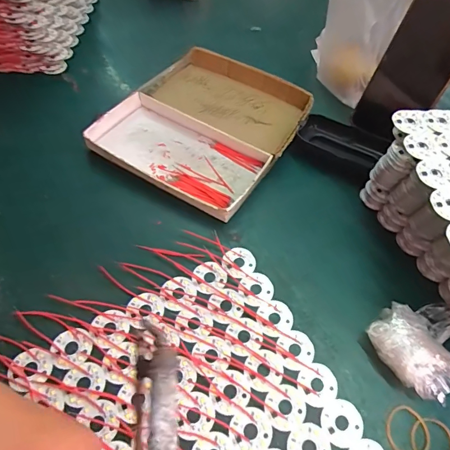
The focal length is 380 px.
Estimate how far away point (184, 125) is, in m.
0.444
